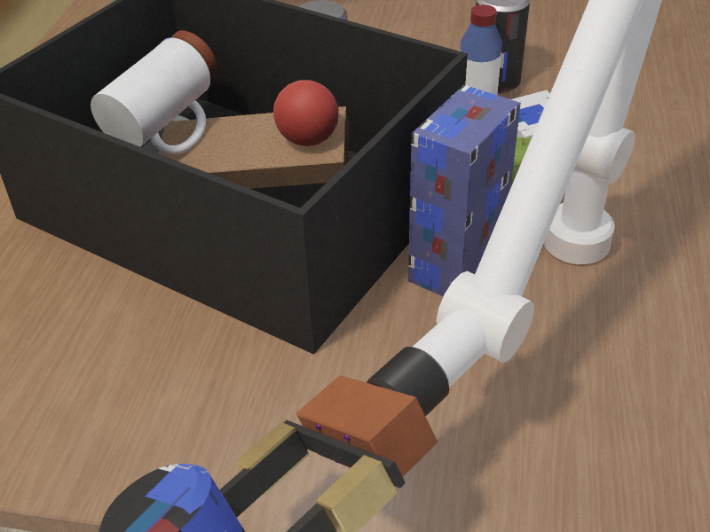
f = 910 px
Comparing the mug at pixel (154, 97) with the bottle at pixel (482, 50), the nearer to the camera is the mug.
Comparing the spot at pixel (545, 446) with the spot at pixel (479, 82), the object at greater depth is the spot at pixel (479, 82).
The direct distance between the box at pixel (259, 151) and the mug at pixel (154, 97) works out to 4.7 inches.
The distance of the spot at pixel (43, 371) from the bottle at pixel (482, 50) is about 24.1 inches.
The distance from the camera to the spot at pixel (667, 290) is 35.8 inches.
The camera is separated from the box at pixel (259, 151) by 37.5 inches.
